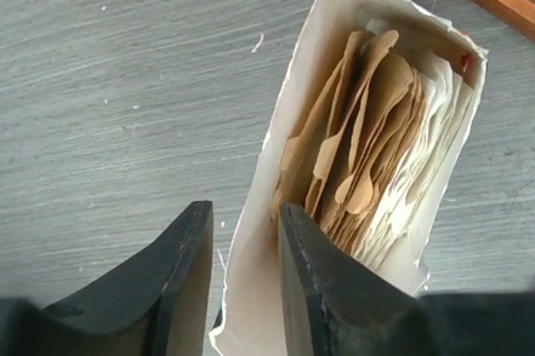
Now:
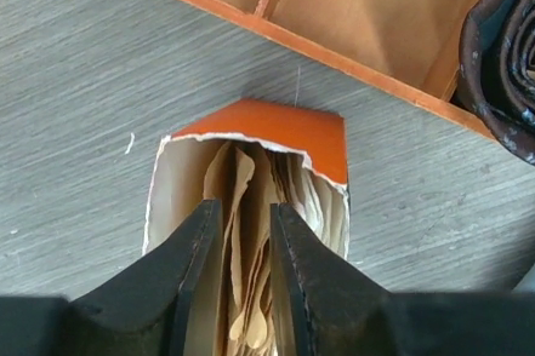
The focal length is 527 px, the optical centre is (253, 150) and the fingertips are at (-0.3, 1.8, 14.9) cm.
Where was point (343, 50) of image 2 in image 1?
out of view
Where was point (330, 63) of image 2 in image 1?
out of view
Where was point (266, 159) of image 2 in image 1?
[406, 37]
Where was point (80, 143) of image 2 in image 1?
[213, 35]
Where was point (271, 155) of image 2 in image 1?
[417, 28]
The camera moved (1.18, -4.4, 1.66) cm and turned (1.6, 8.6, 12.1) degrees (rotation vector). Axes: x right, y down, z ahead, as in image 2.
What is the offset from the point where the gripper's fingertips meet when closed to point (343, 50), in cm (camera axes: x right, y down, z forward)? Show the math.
Same point in image 1: out of view, so can't triangulate
Depth by eye ≈ 25.8 cm
Right of the camera = (x − centre x) × depth / focal length = (343 − 253) × 25.8 / 527 = 4.4 cm
Down from the camera = (y − centre y) × depth / focal length = (50 − 150) × 25.8 / 527 = -4.9 cm
From the fingertips = (right, down, depth) − fingertips = (4.4, -4.9, 25.8) − (-0.3, 1.8, 14.9) = (4.7, -6.7, 10.9) cm
Between the fingers? no
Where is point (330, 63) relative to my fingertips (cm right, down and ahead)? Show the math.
Same point in image 1: out of view, so can't triangulate
Depth by eye ≈ 21.6 cm
Right of the camera = (x − centre x) × depth / focal length = (330 − 253) × 21.6 / 527 = 3.2 cm
Down from the camera = (y − centre y) × depth / focal length = (63 − 150) × 21.6 / 527 = -3.6 cm
From the fingertips = (right, down, depth) − fingertips = (3.2, -3.6, 21.6) − (-0.3, 1.8, 14.9) = (3.5, -5.4, 6.7) cm
Between the fingers? no
